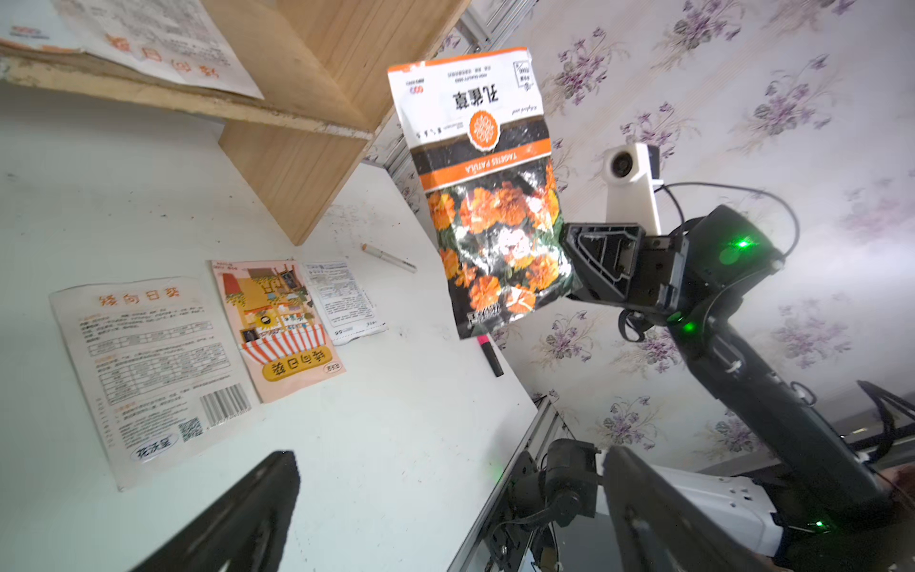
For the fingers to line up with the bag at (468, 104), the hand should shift 0.4 in to the right.
